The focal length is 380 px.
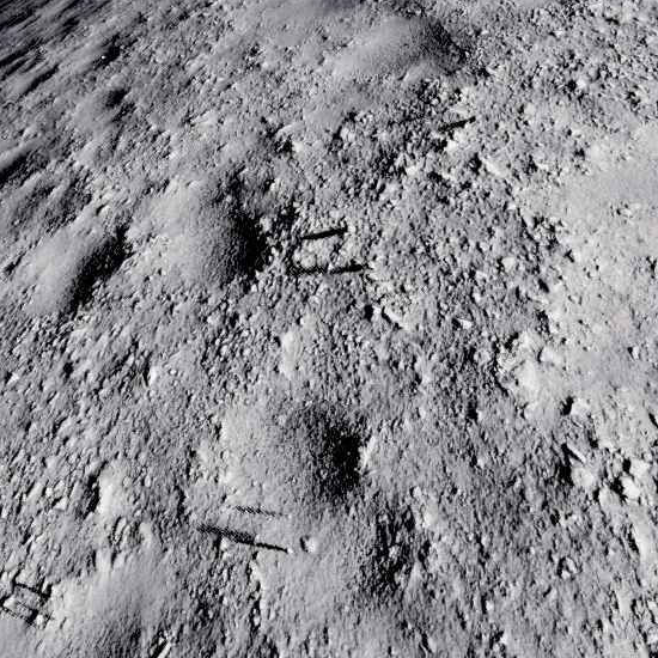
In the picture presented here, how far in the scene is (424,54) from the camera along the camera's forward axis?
281cm

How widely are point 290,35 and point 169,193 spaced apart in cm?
207

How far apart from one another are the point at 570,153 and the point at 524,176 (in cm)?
28

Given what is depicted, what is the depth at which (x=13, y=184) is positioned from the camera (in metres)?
3.36

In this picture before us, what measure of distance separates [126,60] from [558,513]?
18.4ft

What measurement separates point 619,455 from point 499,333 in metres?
0.60

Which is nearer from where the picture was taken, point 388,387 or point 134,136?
point 388,387

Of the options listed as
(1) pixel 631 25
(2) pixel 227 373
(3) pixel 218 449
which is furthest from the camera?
(1) pixel 631 25

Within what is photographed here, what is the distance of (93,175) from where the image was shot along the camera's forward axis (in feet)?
10.2

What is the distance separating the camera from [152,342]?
2.12 metres

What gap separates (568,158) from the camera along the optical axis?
2.00m

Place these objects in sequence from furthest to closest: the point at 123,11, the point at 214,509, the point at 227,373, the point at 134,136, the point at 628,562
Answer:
the point at 123,11 > the point at 134,136 > the point at 227,373 > the point at 214,509 > the point at 628,562

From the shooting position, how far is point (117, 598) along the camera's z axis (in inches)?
60.9

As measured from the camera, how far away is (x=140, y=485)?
5.74 feet

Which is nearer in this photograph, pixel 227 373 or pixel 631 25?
pixel 227 373

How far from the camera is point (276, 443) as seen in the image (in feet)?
5.51

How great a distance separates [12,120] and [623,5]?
5832 millimetres

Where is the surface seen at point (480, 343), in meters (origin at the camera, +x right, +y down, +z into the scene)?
(0.66, 0.06, 1.65)

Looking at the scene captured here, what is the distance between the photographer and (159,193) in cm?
278

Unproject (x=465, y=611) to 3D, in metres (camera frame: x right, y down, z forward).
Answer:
(0.44, 0.91, 1.26)

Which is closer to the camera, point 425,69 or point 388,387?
point 388,387

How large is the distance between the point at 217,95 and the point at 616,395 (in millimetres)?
3579

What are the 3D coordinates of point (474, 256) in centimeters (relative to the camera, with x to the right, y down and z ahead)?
(72, -36, 186)
